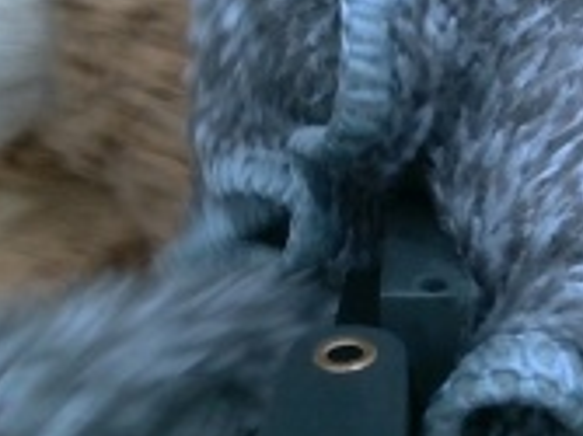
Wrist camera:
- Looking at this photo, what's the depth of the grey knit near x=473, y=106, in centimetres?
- Approximately 8.5 cm.
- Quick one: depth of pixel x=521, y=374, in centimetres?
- Approximately 6.8 cm.
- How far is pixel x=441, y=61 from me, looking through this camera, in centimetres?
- Approximately 8.1 cm.
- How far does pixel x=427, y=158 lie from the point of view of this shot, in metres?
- Approximately 0.089 m.
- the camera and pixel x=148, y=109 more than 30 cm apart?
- Nope.
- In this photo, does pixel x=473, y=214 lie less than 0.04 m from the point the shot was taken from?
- Nope.
